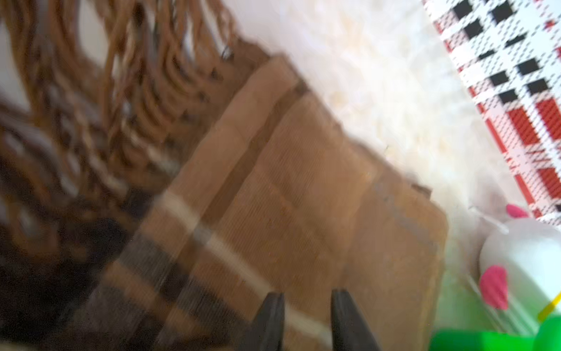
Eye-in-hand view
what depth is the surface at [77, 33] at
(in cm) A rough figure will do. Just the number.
13
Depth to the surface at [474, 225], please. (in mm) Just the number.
280
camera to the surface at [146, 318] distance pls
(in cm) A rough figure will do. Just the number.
11
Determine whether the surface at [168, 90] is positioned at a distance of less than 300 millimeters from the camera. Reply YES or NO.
YES
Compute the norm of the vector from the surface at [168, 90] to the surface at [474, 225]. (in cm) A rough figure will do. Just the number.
35
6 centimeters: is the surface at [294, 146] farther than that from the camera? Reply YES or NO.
YES
